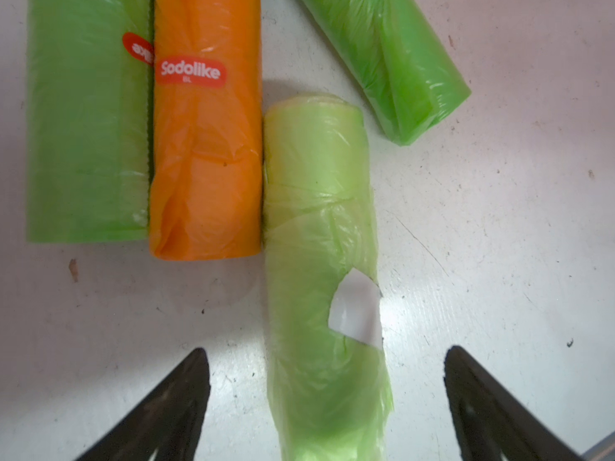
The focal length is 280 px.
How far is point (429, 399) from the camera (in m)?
0.173
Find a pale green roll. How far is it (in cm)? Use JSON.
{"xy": [320, 222], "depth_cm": 10.9}
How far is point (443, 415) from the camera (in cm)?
17.5
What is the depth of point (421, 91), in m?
0.127
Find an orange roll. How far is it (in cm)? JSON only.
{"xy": [207, 134], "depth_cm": 10.6}
